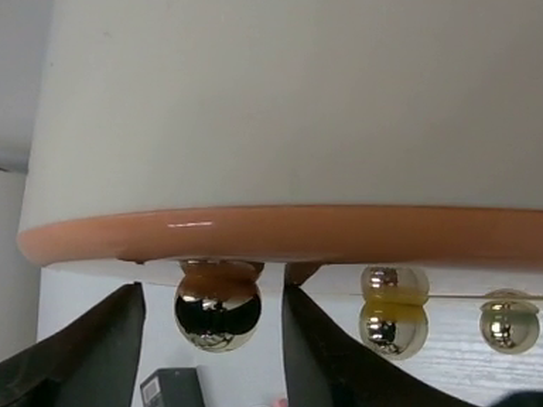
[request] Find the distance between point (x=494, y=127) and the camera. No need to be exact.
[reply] I'd estimate 7 cm.
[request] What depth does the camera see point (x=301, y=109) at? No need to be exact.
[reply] Depth: 7 cm.
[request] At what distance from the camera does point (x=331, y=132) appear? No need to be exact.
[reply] Its depth is about 7 cm.
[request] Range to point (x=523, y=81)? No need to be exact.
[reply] That's 7 cm.
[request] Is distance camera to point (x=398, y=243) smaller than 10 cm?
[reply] yes
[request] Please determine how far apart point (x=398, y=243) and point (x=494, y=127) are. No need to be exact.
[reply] Roughly 2 cm.
